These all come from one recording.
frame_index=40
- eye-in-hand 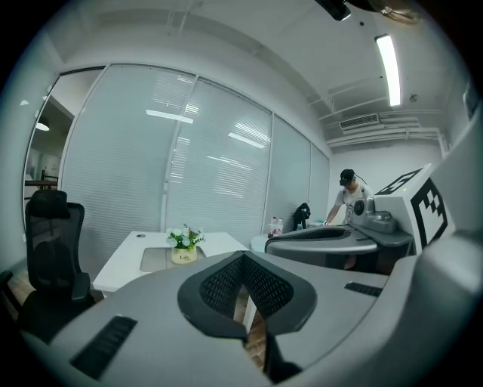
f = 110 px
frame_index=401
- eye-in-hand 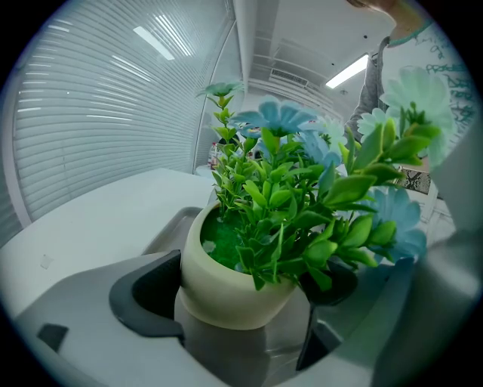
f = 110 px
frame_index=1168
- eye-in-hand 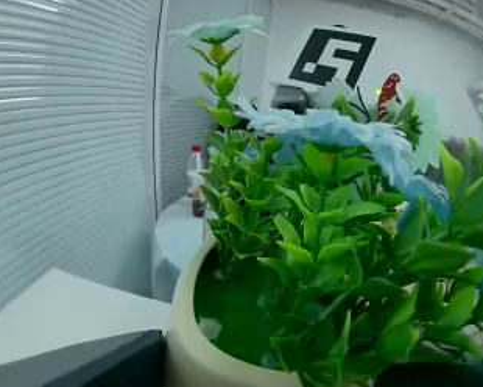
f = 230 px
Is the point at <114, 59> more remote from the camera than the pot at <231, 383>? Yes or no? yes
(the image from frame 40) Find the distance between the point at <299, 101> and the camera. 1.84m
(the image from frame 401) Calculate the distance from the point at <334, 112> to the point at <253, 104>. 2.39m
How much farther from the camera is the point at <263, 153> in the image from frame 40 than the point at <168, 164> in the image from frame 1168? 0.39m
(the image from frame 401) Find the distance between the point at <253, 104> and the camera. 2.66m
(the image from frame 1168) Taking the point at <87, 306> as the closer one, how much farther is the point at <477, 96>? 1.88m
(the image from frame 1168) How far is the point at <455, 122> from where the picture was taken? 2.37m
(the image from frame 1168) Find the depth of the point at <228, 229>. 0.11m
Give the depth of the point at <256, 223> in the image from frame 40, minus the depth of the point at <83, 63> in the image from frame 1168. 0.89m
